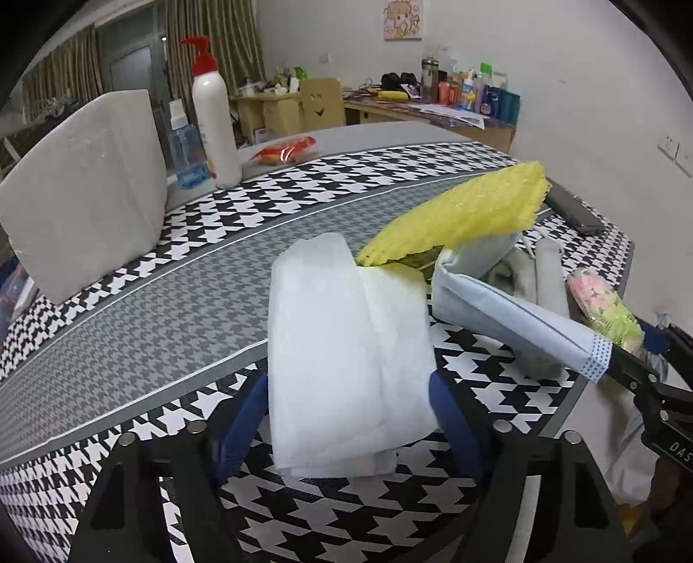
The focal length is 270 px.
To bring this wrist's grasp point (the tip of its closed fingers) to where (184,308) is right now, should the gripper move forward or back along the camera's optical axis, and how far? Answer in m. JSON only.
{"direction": "forward", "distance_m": 0.025}

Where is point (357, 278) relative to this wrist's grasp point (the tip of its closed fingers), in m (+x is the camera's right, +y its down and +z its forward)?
(0.005, -0.047, 0.012)

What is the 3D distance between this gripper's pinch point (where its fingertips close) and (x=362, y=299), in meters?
0.036

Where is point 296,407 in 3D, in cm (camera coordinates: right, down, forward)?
(-2.1, 4.3, 10.1)

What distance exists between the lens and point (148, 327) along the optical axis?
14.5 cm

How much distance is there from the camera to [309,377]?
0.109 m

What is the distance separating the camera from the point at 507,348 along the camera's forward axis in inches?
5.20

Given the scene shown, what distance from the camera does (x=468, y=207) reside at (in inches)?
3.89

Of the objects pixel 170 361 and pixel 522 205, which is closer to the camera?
pixel 522 205

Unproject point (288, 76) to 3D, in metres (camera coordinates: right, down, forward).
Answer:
(-0.607, -2.269, 1.917)

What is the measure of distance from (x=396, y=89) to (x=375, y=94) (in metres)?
0.128

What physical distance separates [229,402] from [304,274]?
0.080 metres

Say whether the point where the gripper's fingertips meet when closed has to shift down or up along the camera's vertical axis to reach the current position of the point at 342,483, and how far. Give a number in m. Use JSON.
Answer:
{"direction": "down", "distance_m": 0.041}

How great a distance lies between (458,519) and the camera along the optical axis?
7.7 cm

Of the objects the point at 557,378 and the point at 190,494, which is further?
the point at 557,378

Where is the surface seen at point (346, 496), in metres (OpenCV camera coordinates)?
(-0.001, 0.081, 0.089)

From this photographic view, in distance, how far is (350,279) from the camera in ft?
0.465

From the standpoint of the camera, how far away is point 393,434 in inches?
3.91

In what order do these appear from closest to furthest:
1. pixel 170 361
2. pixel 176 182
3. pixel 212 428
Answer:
pixel 212 428 → pixel 170 361 → pixel 176 182

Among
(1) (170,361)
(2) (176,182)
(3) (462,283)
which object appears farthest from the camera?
(2) (176,182)

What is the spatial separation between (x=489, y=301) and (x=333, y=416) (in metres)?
0.077

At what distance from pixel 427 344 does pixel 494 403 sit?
0.048 meters

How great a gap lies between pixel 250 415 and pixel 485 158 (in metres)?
0.469

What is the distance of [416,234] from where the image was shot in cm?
12.0

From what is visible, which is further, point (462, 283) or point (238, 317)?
point (238, 317)

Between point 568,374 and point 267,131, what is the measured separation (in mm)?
2195

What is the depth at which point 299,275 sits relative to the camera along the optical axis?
0.143m
